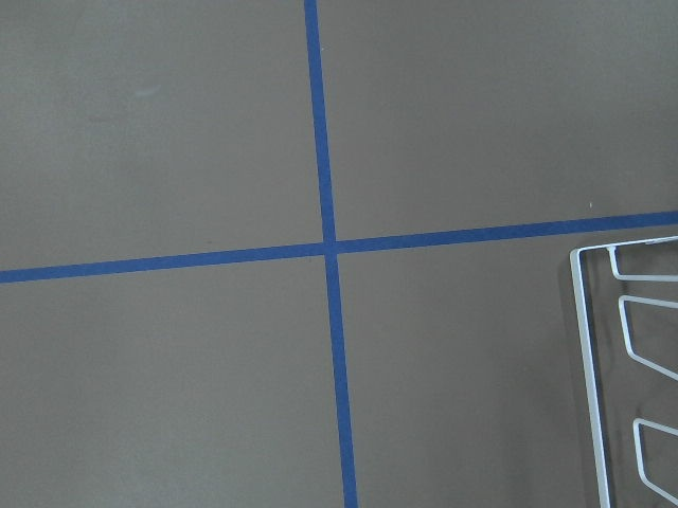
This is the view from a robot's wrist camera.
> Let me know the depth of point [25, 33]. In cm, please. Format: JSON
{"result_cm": 42.2}
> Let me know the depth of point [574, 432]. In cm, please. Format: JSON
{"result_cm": 36.5}
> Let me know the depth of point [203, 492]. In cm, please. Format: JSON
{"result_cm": 38.9}
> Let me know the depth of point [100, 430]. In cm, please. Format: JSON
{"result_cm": 39.9}
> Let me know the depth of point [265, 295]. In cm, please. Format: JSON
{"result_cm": 39.2}
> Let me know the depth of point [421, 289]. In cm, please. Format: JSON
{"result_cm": 38.1}
